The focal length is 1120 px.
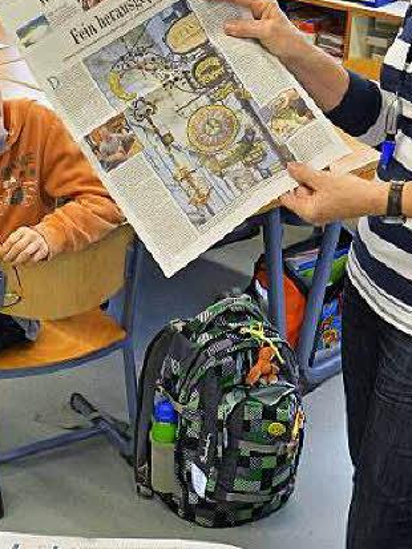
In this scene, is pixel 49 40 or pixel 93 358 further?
pixel 93 358

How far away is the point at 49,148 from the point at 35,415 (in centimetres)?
82

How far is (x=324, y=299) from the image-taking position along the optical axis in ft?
10.4

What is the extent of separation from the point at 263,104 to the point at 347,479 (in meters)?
1.48

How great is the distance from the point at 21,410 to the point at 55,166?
80cm

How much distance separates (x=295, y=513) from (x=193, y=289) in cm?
123

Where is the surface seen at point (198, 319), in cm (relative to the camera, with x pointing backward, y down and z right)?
(-260, 11, -2)

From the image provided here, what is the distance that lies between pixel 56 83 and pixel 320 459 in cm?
161

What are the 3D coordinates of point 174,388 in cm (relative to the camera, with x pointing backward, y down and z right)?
(-256, 26, -7)

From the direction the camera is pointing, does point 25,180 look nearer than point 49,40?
No

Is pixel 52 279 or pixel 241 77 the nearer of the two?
pixel 241 77

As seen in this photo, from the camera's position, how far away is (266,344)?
2.56 meters

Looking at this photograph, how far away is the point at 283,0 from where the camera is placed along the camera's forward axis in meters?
4.40

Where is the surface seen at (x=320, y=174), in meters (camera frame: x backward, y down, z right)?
(-1.42, -0.12, 0.14)

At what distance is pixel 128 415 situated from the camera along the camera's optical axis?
294 centimetres

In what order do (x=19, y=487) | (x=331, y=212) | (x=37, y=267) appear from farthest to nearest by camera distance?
(x=19, y=487)
(x=37, y=267)
(x=331, y=212)

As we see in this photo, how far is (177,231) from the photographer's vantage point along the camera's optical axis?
57.2 inches

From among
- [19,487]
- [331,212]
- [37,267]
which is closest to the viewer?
[331,212]

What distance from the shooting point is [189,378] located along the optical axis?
251 centimetres

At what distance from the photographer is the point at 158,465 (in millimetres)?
2570

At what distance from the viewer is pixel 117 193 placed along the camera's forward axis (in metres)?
1.46

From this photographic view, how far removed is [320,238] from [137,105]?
5.83ft

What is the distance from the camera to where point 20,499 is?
261cm
